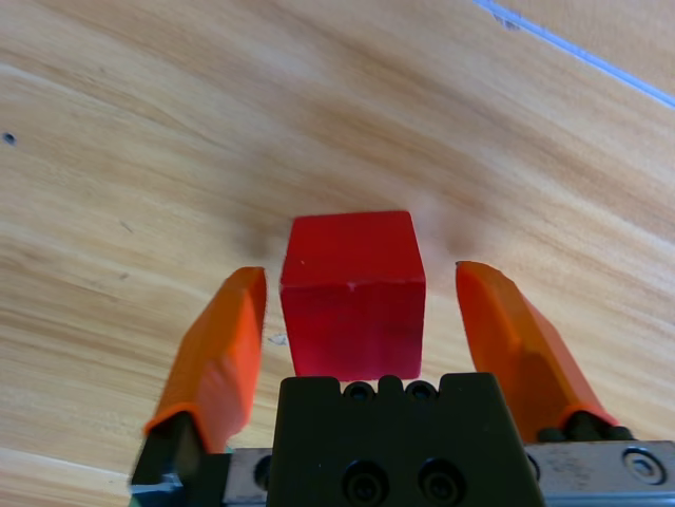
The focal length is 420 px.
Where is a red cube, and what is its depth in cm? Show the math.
Pixel: (352, 297)
Edges: (281, 299), (425, 294)
Apparent size = sqrt((425 - 281)**2 + (299 - 294)**2) = 144 px
Actual size ~ 3.8 cm
Distance = focal length * actual size / apparent size = 420 * 3.8 / 144 = 11.1 cm
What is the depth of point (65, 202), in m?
0.144
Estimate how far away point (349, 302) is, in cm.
11.0
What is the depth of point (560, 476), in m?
0.069
